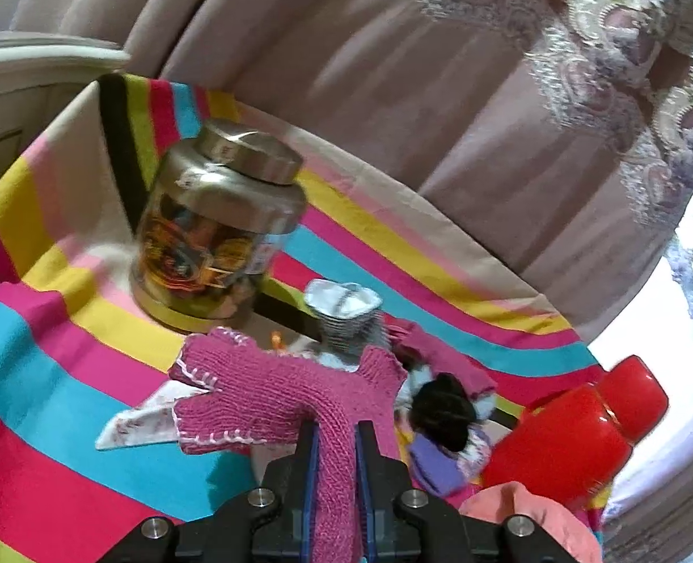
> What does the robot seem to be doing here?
It seems to be picking up or moving a knitted item from among a pile of fabric pieces.
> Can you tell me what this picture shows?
A dark gripper holds a knitted item over a brightly striped cloth, with a metal-topped container, a red bottle-like object and a pile of fabric items in front of a draped curtain.
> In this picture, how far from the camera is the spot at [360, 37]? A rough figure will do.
~444 millimetres
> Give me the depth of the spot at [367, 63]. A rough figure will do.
~470 millimetres
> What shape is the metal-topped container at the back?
It is roughly cylindrical, with sloping shoulders and a narrower round lid.
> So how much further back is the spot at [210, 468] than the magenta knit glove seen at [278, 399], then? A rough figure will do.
~79 millimetres
